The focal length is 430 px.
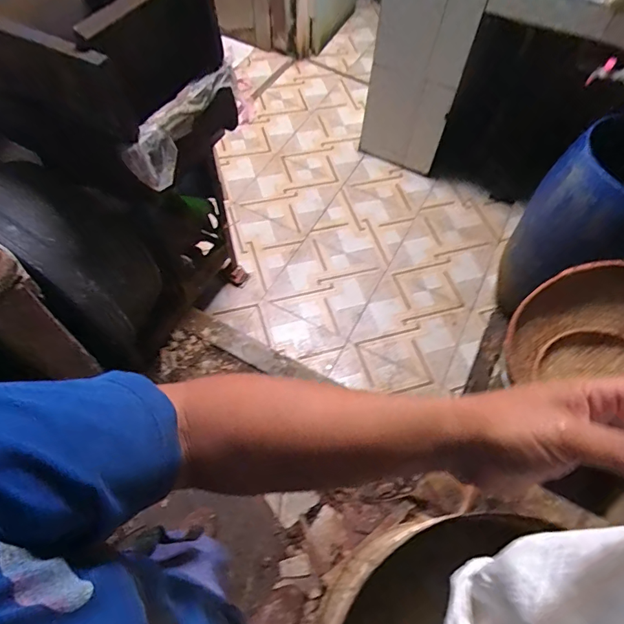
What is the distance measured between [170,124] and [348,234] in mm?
1159

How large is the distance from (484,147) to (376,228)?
0.648 meters

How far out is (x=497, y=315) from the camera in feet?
5.940

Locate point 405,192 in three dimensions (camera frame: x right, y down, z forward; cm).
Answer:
(47.8, -61.5, 219.0)

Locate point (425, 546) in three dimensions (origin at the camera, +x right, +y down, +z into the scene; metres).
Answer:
(0.228, 0.470, 0.857)

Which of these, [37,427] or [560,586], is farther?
[560,586]

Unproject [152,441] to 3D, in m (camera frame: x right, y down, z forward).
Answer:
(-0.107, 0.087, 0.283)

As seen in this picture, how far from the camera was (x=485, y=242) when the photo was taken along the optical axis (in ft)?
6.682

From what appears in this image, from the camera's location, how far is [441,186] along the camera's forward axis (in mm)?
2222

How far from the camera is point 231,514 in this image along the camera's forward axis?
1261 mm

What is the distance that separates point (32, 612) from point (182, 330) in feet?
4.506

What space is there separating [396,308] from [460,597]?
1280 mm

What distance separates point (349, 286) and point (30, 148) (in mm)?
1228

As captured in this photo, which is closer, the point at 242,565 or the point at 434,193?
the point at 242,565

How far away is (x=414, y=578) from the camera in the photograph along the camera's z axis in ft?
2.755

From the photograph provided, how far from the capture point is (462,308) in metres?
1.856

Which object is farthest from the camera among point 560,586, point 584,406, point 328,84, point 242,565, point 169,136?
point 328,84

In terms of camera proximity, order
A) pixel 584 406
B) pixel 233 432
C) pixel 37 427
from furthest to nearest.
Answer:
1. pixel 233 432
2. pixel 584 406
3. pixel 37 427

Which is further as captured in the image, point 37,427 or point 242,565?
point 242,565

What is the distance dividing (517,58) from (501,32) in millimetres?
151

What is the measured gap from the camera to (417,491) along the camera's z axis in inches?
50.39

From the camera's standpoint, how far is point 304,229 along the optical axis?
203.9 centimetres

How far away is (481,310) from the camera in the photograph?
184.7cm
